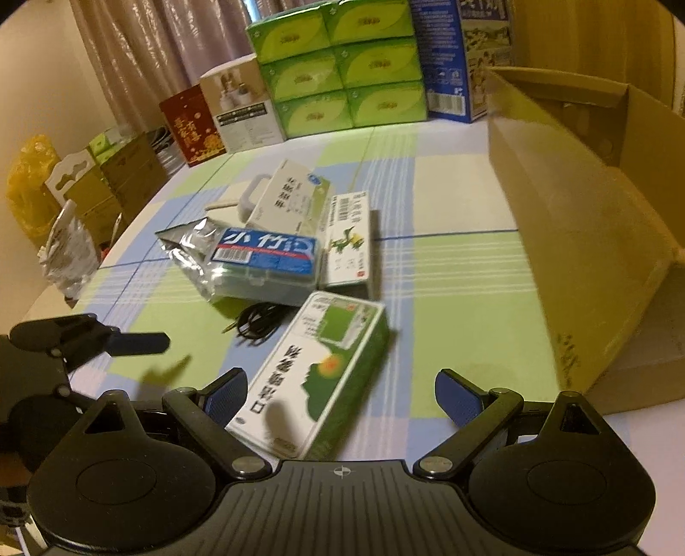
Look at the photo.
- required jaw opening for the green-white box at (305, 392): 0.063 m
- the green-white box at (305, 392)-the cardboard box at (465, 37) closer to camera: The green-white box
